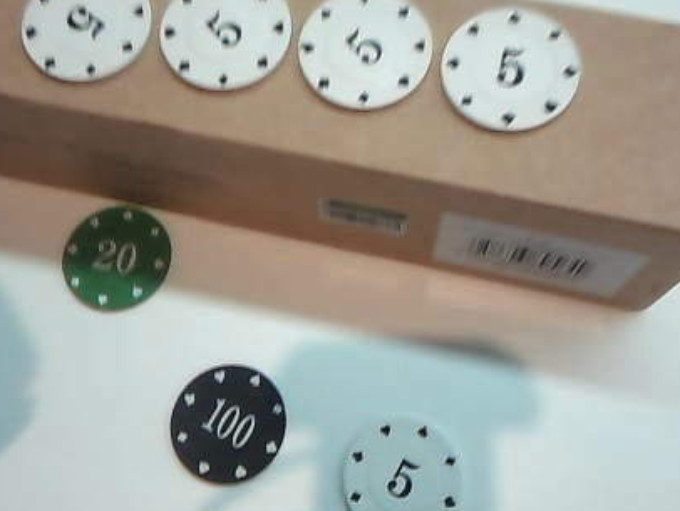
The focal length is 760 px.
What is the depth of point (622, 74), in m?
0.215
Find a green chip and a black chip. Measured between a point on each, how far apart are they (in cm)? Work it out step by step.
Green chip: at (116, 257), depth ~ 27.3 cm
Black chip: at (228, 421), depth ~ 25.4 cm
Difference across the image ~ 6.9 cm
Depth difference = 27.3 - 25.4 = 1.9 cm
Distance = sqrt(difference across the image**2 + depth difference**2) = sqrt(6.9**2 + 1.9**2) = 7.2 cm
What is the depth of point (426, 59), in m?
0.216
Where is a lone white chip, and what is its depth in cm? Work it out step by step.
Position in the image: (404, 480)
Edge pixels: (342, 481), (461, 481)
Apparent size = 461 - 342 = 119 px
Actual size ~ 3.8 cm
Distance = focal length * actual size / apparent size = 760 * 3.8 / 119 = 24.3 cm
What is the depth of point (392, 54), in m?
0.217
